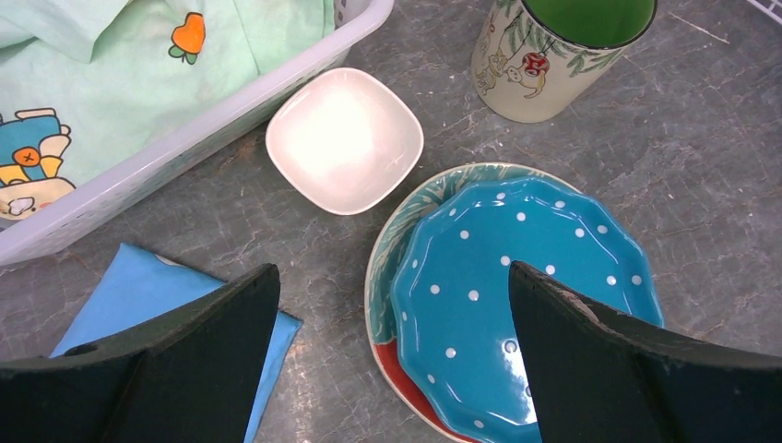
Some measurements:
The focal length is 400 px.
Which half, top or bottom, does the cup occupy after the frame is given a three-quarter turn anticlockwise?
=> Bottom
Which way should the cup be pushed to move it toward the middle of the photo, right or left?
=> Left
